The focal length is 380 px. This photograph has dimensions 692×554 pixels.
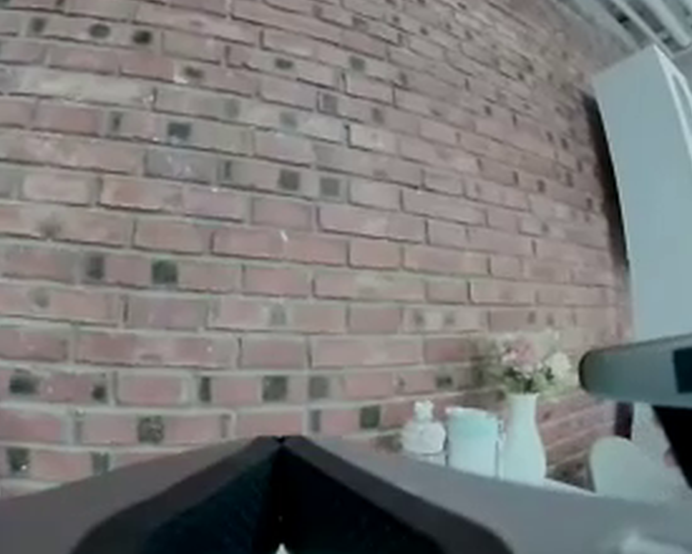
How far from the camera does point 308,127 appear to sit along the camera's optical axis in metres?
0.660

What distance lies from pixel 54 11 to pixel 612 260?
1.605m

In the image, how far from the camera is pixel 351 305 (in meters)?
0.668

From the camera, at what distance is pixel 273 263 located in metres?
0.604

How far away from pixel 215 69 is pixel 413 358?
64.6 cm

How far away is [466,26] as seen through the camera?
94.6 centimetres

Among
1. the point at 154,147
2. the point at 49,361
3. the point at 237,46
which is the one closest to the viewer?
the point at 49,361

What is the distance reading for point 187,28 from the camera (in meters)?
0.560

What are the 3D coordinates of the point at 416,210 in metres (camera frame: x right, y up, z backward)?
(0.144, 0.133, -0.762)

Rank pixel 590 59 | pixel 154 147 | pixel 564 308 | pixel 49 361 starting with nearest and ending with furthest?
1. pixel 49 361
2. pixel 154 147
3. pixel 564 308
4. pixel 590 59

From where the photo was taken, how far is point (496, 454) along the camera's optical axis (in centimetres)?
62.8

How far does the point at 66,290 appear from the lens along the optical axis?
44.5cm

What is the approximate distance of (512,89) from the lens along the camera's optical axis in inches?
39.21

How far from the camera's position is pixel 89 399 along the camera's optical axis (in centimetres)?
44.8

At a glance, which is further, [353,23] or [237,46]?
[353,23]

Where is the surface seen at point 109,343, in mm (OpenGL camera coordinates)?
(-331, -102, -470)

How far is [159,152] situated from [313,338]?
394 mm

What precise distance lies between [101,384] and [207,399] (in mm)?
157

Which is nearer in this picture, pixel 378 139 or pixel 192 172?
pixel 192 172

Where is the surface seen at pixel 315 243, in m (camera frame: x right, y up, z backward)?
(-0.051, 0.058, -0.645)

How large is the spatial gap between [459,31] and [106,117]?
3.030ft

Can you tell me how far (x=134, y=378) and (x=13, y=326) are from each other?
0.191 m

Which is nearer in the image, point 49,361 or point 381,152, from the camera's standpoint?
point 49,361
